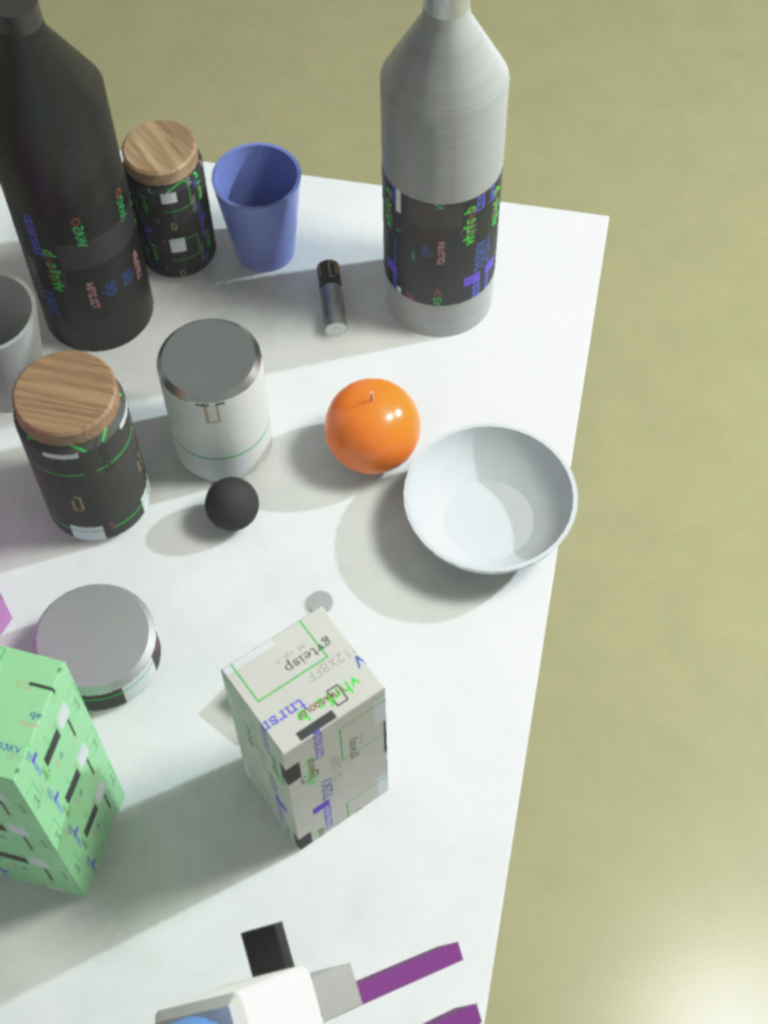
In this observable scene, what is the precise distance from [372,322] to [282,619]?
0.27 meters

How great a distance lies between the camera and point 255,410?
1.10m

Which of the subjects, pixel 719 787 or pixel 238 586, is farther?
pixel 719 787

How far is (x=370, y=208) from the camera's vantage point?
1.29 m

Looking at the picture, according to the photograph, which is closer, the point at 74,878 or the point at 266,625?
the point at 74,878

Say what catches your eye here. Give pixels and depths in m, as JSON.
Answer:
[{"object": "bowl", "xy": [490, 498], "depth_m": 1.137}, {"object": "box", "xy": [310, 726], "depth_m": 0.870}]

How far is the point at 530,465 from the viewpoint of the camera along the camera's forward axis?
113.5cm

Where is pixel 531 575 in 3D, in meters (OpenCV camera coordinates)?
(0.107, 0.046, 1.108)

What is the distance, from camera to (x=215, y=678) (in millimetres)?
1070

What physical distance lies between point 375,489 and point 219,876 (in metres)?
0.31

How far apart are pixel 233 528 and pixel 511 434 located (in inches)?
8.48

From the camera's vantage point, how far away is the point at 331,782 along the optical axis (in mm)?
945

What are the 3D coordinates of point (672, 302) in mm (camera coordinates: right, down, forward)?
(375, -272, 1994)

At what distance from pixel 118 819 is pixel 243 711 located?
0.17m

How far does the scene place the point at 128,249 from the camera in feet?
3.77

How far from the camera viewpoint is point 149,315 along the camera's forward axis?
122.8 centimetres

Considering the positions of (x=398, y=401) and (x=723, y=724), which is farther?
(x=723, y=724)

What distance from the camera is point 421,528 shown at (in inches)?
43.43
